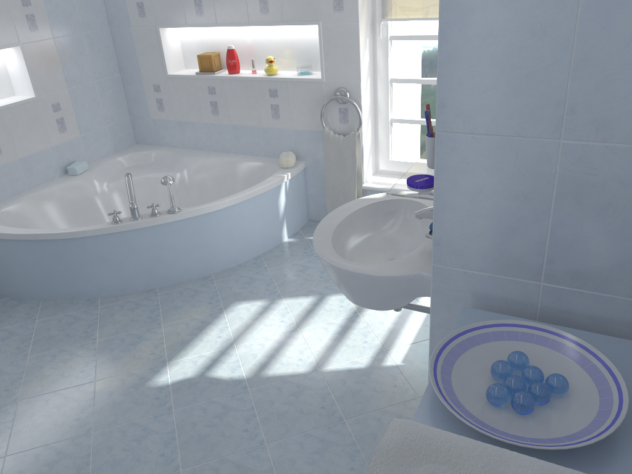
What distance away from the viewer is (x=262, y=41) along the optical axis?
372 cm

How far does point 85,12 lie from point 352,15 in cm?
195

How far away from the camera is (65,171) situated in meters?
3.86

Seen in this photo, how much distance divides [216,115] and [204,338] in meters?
1.80

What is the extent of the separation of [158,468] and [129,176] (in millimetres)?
1698

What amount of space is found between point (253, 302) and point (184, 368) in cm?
59

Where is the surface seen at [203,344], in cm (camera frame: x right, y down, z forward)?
(-57, 54, 275)

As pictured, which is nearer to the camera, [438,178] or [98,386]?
[438,178]

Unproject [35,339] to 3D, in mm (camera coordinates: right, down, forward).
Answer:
(-1483, 540, 2894)

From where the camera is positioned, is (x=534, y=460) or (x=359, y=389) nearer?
(x=534, y=460)

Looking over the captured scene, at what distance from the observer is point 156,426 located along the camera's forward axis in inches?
89.8

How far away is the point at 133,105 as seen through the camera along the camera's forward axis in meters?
4.26

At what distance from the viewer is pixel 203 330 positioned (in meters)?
2.86

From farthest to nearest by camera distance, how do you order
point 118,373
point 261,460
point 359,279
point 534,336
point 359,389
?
point 118,373 → point 359,389 → point 261,460 → point 359,279 → point 534,336

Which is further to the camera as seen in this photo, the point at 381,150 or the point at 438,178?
the point at 381,150

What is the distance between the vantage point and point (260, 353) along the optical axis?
265cm

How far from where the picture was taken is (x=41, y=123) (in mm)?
3642

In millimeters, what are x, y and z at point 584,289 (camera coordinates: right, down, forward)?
(587, 115, 1198)

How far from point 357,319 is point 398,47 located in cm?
168

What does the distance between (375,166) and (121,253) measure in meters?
1.74

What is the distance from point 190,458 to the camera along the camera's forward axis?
2120mm

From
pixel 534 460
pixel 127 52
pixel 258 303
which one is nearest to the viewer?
pixel 534 460

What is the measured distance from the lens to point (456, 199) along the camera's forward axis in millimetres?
1240
